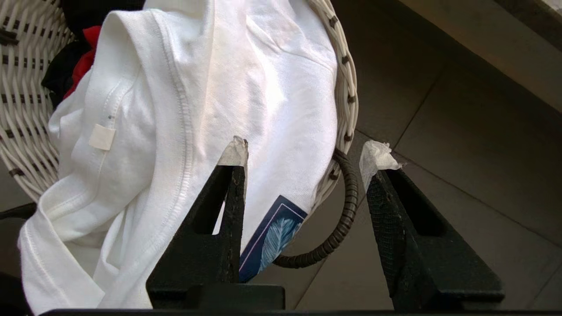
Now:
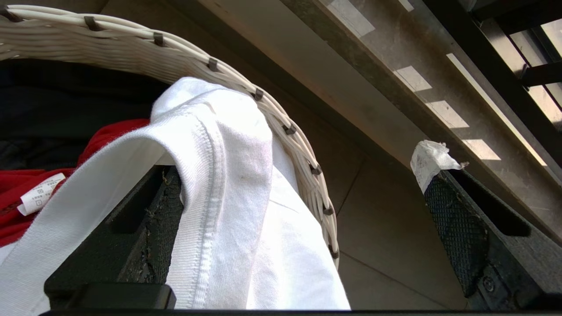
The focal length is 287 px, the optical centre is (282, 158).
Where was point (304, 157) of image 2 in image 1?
[321, 15]
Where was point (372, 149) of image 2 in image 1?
[452, 52]
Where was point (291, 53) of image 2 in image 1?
out of view
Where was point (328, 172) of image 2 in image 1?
[399, 81]
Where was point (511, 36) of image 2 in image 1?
out of view
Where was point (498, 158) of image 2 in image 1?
out of view
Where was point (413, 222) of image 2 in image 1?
[507, 140]
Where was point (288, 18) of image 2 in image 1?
out of view
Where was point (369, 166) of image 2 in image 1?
[450, 73]
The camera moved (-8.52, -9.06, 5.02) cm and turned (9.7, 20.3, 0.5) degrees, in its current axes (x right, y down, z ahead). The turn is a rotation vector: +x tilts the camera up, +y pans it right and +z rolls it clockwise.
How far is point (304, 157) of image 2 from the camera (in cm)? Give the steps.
Same point in image 1: (321, 15)
Lens distortion: small
Corrected for the turn = (321, 15) rotated by (-9.7, -20.3, -0.5) degrees = (218, 70)
Shift in y = 70 − 157 = -87 px
Pixels from centre = 70 − 158 = -88 px
Depth = (focal length × move down − pixels from centre × move ahead) ÷ shift = (287 × (-9.06) − (-88) × 5.02) ÷ (-87) = (-2600.22 − (-441.76)) ÷ (-87) = -2158.46 ÷ (-87) = 24.8 cm
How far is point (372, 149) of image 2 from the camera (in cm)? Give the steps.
Same point in image 1: (452, 52)
Lens distortion: small
Corrected for the turn = (452, 52) rotated by (-9.7, -20.3, -0.5) degrees = (330, 113)
Shift in x = 330 − 372 = -42 px
Pixels from centre = 330 − 282 = 48 px
Depth = (focal length × move right − pixels from centre × move ahead) ÷ shift = (287 × (-8.52) − 48 × 5.02) ÷ (-42) = (-2445.24 − 240.96) ÷ (-42) = -2686.2 ÷ (-42) = 64.0 cm
